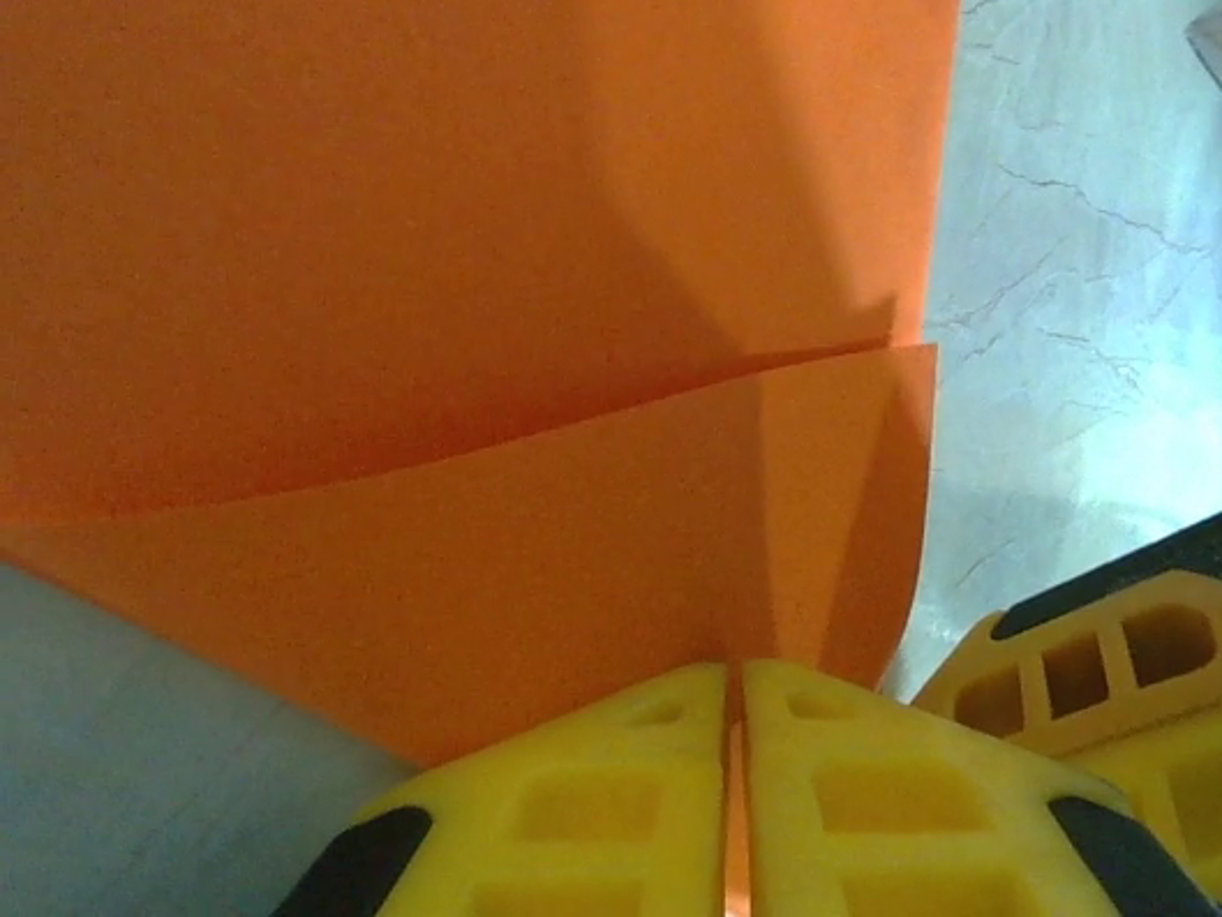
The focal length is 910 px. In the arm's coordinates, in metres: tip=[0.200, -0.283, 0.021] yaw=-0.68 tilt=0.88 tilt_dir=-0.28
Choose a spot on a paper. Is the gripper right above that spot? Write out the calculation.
Paper: at (463, 225)
Where the gripper would land: (697, 692)
Offset right in the picture ≈ -0.027 m
Offset up in the picture ≈ 0.049 m
Picture right, in the arm's axes = (cos(yaw), sin(yaw)) = (cos(-0.68), sin(-0.68)) = (0.778, -0.629)
Picture up, in the arm's axes = (-sin(yaw), cos(yaw)) = (0.629, 0.778)
Move = offset right × picture right + offset up × picture up = -0.027 × (0.778, -0.629) + 0.049 × (0.629, 0.778) = (0.010, 0.055) m
Goal = tip + move = (0.200, -0.283) + (0.010, 0.055) = (0.210, -0.228) m
Length of the move = √(0.010² + 0.055²) = 0.056 m
Lined up (within 0.02 m)? 0.056 ≥ 0.02, so no
